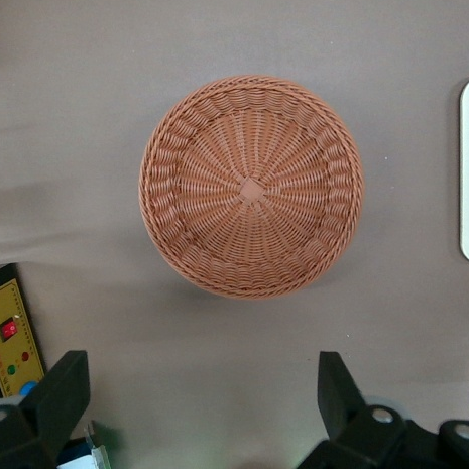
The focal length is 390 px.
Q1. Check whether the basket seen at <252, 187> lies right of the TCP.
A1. Yes

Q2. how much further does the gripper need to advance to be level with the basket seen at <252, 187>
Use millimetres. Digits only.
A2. 406

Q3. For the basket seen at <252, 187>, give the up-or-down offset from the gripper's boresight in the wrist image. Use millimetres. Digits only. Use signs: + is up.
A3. 50

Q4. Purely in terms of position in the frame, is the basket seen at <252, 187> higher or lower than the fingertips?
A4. Higher

